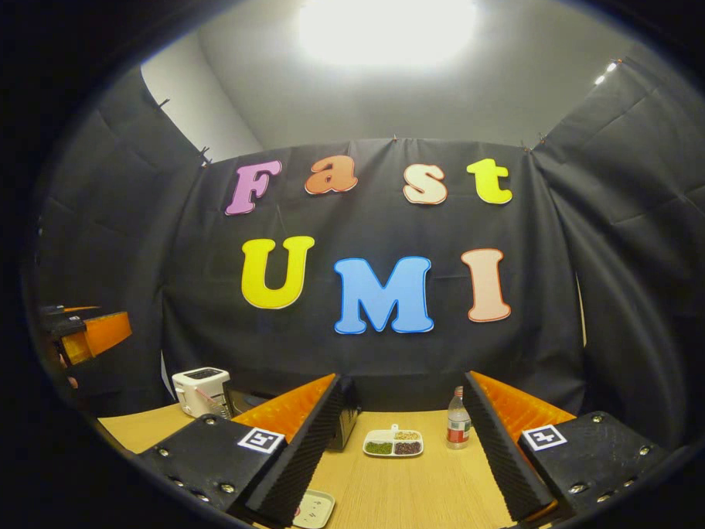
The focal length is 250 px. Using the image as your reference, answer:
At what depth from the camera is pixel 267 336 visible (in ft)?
2.90

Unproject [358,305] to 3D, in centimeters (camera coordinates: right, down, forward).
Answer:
(1.8, 15.8, 84.9)

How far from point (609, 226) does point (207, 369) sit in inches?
61.53

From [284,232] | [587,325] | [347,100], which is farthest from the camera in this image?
[347,100]

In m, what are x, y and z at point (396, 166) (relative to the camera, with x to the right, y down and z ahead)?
(0.181, -0.507, 1.042)

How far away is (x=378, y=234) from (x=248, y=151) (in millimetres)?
2557

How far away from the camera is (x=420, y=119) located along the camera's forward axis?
2.12 m

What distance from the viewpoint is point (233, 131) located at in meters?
2.20

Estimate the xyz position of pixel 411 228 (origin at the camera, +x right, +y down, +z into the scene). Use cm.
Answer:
(21.9, -15.5, 90.6)

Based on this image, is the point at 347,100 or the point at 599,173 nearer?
the point at 599,173

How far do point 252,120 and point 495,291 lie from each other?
3.05 m

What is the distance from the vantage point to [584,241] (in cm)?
62.9

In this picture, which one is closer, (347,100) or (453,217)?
(453,217)

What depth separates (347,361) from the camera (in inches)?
31.55

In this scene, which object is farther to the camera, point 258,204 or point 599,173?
point 258,204

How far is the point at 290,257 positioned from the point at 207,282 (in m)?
0.44

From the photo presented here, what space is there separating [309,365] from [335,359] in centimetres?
10.4

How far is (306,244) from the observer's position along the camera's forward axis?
0.96 meters

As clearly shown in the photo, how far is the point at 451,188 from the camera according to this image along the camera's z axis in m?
0.95

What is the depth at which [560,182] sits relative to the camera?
2.462 ft

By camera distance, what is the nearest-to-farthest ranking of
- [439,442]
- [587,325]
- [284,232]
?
[439,442] < [587,325] < [284,232]

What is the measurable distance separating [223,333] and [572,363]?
1.40 m

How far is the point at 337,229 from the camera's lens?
0.96 m
